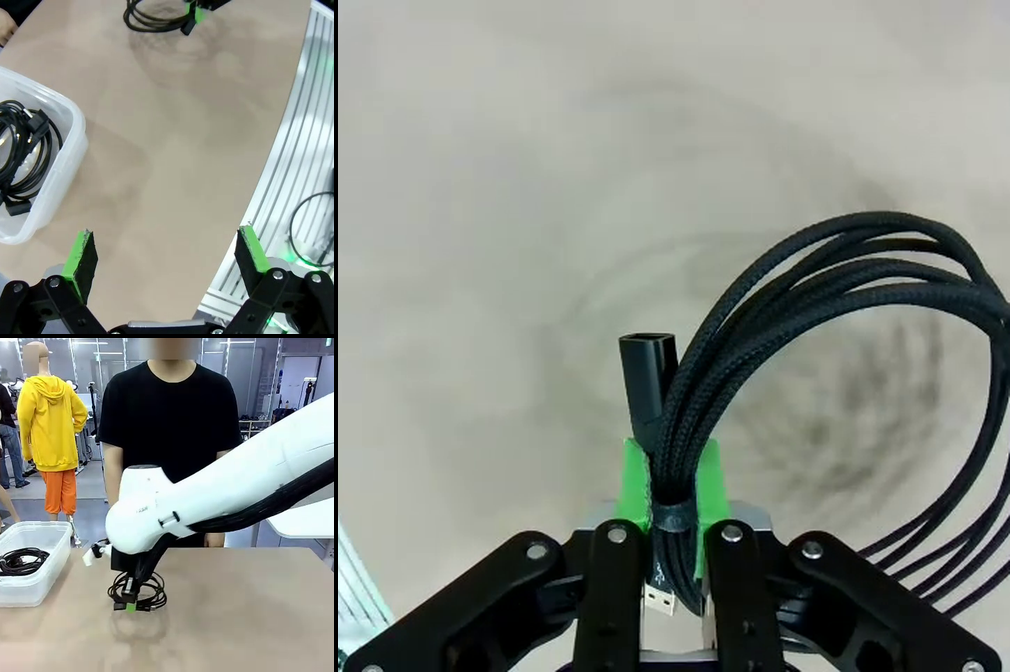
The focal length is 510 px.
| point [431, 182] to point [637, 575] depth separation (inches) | 3.8 |
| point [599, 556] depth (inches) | 3.7 |
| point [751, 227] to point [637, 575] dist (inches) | 5.3 |
